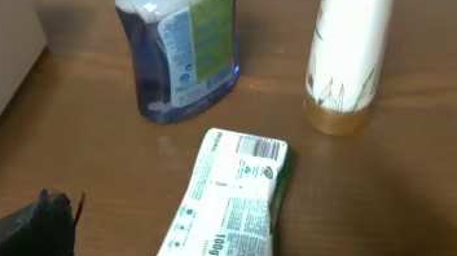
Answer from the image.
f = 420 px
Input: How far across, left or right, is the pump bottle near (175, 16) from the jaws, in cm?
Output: Roughly 6.0 cm to the left for the pump bottle near (175, 16).
